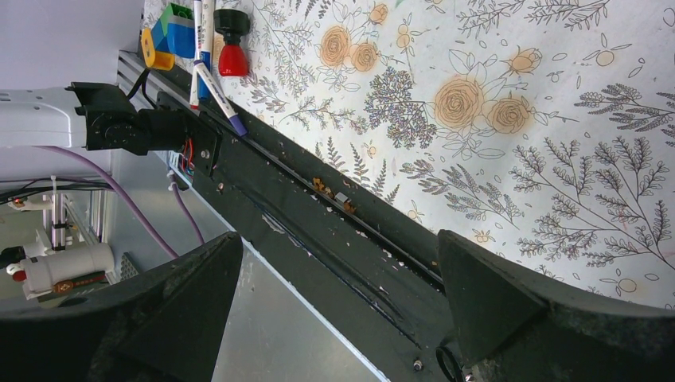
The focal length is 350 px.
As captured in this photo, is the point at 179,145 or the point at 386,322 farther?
the point at 179,145

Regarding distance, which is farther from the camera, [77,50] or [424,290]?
[77,50]

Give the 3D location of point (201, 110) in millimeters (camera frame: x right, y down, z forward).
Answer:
(-214, -131, 528)

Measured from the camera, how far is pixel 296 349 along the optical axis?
0.439m

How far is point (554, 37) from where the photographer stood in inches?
9.23

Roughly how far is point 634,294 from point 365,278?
0.707 feet

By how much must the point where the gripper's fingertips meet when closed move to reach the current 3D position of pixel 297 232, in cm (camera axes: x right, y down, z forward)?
(-5.2, 2.7, 26.8)

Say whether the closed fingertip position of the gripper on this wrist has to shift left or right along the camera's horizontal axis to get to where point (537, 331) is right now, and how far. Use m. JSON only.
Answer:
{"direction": "right", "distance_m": 0.043}

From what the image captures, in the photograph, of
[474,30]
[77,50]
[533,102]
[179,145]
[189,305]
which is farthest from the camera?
[77,50]

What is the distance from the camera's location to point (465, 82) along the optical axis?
275 mm

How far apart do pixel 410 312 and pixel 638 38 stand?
26.6 cm

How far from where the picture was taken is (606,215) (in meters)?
0.226

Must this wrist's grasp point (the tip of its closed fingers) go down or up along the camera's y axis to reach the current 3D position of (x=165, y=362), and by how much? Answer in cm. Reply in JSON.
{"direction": "down", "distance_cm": 2.4}

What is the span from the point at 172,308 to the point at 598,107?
0.874 feet

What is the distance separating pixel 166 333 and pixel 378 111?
11.03 inches

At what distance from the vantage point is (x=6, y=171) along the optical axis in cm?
66.5

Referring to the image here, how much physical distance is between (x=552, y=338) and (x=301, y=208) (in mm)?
353

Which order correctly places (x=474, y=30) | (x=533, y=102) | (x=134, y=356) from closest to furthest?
(x=134, y=356), (x=533, y=102), (x=474, y=30)

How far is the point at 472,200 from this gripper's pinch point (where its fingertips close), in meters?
0.172

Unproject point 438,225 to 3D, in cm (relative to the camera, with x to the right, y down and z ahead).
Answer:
(8.6, 2.7, 30.3)

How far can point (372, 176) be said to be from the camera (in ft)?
1.115

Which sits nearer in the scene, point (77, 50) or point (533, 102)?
point (533, 102)

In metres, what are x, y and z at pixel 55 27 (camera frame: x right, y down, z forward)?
(-0.515, -0.302, 0.614)

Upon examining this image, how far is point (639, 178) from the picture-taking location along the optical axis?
0.702 feet

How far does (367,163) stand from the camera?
13.50 inches

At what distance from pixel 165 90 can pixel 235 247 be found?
0.556 m

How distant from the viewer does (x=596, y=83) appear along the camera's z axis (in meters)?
0.223
